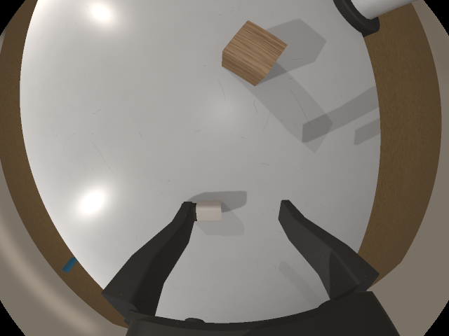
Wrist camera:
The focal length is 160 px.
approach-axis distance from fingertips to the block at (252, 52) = 2.5 cm
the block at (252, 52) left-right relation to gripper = right
